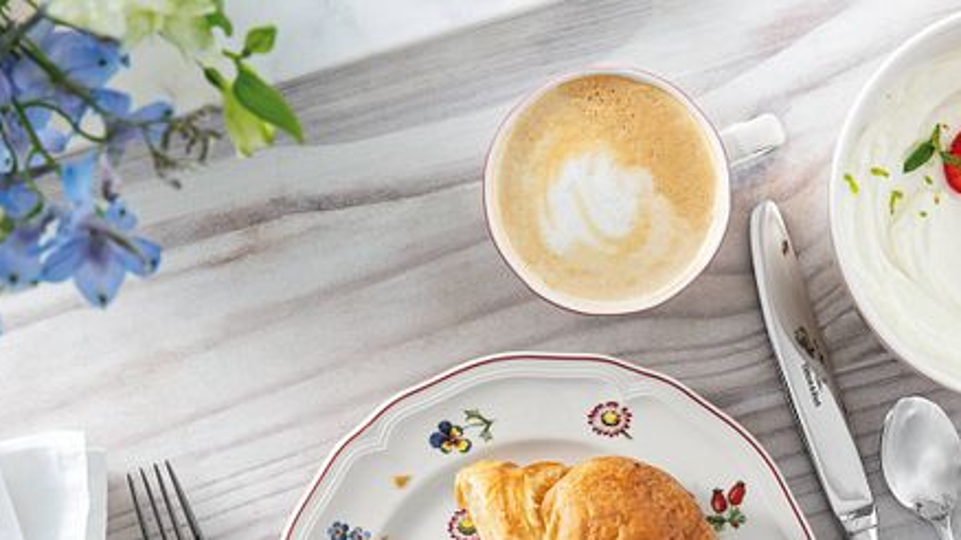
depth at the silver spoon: 0.79 m.
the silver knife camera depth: 0.79 m.
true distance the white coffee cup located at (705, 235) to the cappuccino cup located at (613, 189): 0.04 m.
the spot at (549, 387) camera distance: 0.79 m.
